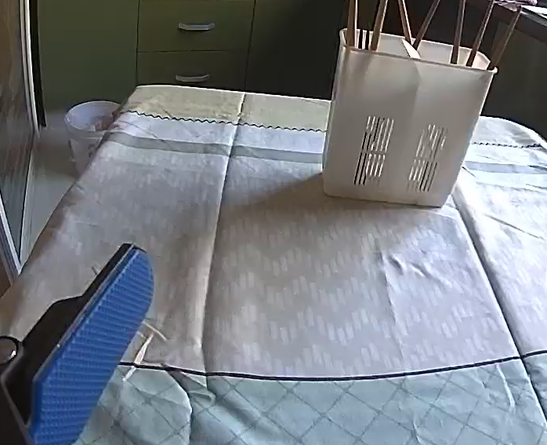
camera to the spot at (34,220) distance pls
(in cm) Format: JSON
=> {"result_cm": 139.7}
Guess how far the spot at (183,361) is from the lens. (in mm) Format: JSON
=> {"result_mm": 316}
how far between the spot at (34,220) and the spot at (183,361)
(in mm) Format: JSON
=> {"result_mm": 1284}
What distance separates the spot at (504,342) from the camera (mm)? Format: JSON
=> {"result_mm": 344}
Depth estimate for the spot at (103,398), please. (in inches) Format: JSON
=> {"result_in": 11.0}
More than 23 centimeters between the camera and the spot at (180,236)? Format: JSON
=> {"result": true}
